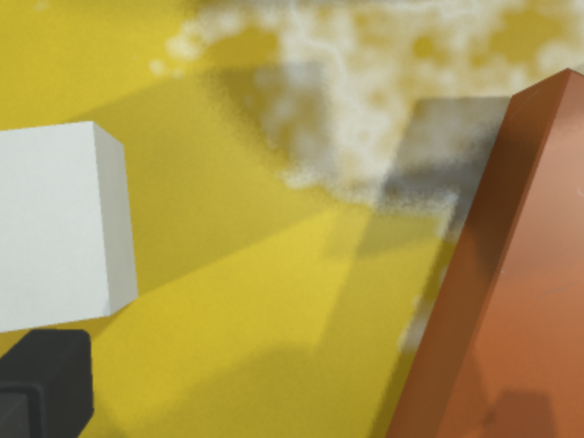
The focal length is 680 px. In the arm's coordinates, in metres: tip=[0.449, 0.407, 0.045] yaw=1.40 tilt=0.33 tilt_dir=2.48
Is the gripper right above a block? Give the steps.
Block: pixel (8, 230)
Where the gripper would land: (314, 333)
Error right in the picture ≈ -0.060 m
Error up in the picture ≈ 0.024 m
Picture right, in the arm's axes = (cos(yaw), sin(yaw)) = (cos(1.40), sin(1.40)) = (0.170, 0.985)
Picture up, in the arm's axes = (-sin(yaw), cos(yaw)) = (-0.985, 0.170)
Move = error right * picture right + error up * picture up = -0.060 * (0.170, 0.985) + 0.024 * (-0.985, 0.170) = (-0.034, -0.055) m
New position = tip + move = (0.449, 0.407) + (-0.034, -0.055) = (0.415, 0.352) m
Distance to move = sqrt((-0.034)^2 + (-0.055)^2) = 0.065 m
Lined up (within 0.02 m)? 0.065 >= 0.02, so no
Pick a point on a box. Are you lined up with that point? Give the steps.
Box: pixel (578, 273)
Where the gripper would land: (314, 333)
Error right in the picture ≈ 0.051 m
Error up in the picture ≈ 0.016 m
Picture right, in the arm's axes = (cos(yaw), sin(yaw)) = (cos(1.40), sin(1.40)) = (0.170, 0.985)
Picture up, in the arm's axes = (-sin(yaw), cos(yaw)) = (-0.985, 0.170)
Move = error right * picture right + error up * picture up = 0.051 * (0.170, 0.985) + 0.016 * (-0.985, 0.170) = (-0.007, 0.053) m
New position = tip + move = (0.449, 0.407) + (-0.007, 0.053) = (0.442, 0.460) m
Distance to move = sqrt((-0.007)^2 + 0.053^2) = 0.053 m
Lined up (within 0.02 m)? 0.053 >= 0.02, so no
